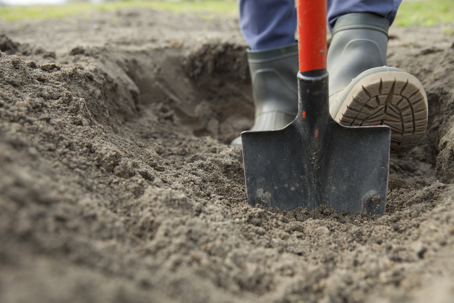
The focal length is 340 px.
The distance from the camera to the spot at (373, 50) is 60.2 cm.
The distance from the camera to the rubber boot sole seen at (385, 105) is 50.3 cm.
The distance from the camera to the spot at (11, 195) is 33.3 cm.
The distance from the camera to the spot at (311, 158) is 52.4 cm.
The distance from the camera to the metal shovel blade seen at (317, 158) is 52.2 cm.
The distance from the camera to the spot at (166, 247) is 37.6 cm.
